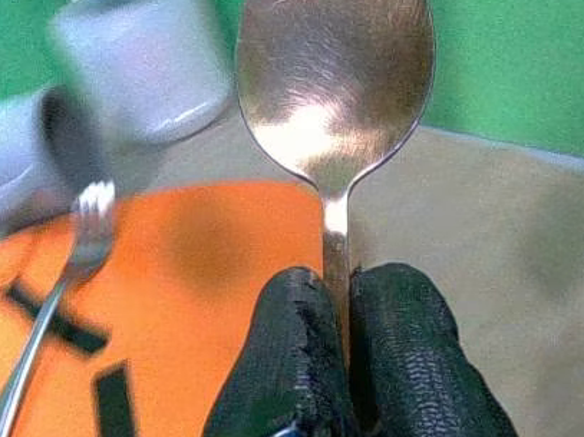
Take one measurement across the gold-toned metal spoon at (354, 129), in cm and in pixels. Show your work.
Real size ≈ 3.2 cm
Opposite edges: (250, 129), (411, 129)
Apparent size = 411 - 250 = 161 px
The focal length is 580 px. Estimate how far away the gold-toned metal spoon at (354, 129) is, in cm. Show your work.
Distance = focal length × real size / apparent size = 580 × 3.2 / 161 = 11.5 cm
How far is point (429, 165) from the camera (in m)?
0.34
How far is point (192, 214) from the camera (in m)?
0.34
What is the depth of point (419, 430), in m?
0.06
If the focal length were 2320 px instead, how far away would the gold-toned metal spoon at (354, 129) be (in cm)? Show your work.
Distance = focal length × real size / apparent size = 2320 × 3.2 / 161 = 46.1 cm
